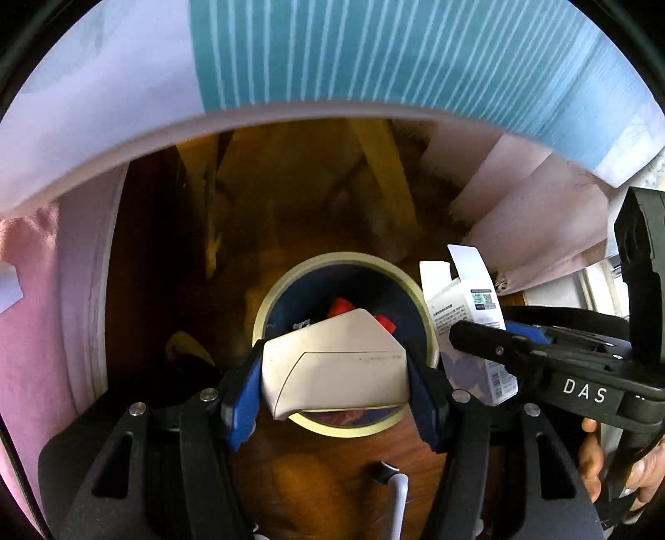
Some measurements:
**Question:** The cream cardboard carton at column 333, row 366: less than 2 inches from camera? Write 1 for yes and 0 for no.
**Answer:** 0

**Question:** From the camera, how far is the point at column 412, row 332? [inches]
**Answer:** 14.3 inches

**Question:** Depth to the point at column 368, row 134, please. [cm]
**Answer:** 22.4 centimetres

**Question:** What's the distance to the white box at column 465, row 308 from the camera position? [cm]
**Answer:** 14.5 centimetres

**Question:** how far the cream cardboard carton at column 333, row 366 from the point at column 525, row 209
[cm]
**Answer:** 45.6 centimetres

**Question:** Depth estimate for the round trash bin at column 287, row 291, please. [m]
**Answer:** 0.340 metres

